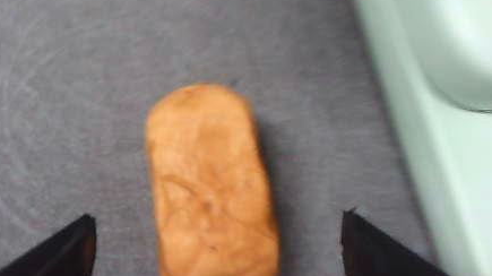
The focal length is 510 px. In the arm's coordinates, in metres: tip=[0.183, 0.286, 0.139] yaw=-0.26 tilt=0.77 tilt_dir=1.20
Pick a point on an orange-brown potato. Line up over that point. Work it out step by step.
Orange-brown potato: pixel (217, 236)
Going straight down, the gripper lands at: (199, 261)
Gap right in the image ≈ 0.007 m
Gap up in the image ≈ 0.009 m
Image right, in the arm's axes = (cos(yaw), sin(yaw)) = (cos(-0.26), sin(-0.26)) = (0.966, -0.257)
Image up, in the arm's axes = (-sin(yaw), cos(yaw)) = (0.257, 0.966)
Move = gap right · image right + gap up · image up = 0.007 · (0.966, -0.257) + 0.009 · (0.257, 0.966) = (0.009, 0.007) m
New position = tip + move = (0.183, 0.286) + (0.009, 0.007) = (0.192, 0.293) m
Distance to move = √(0.009² + 0.007²) = 0.011 m
Lined up before moving (within 0.02 m)? 0.011 < 0.02, so yes
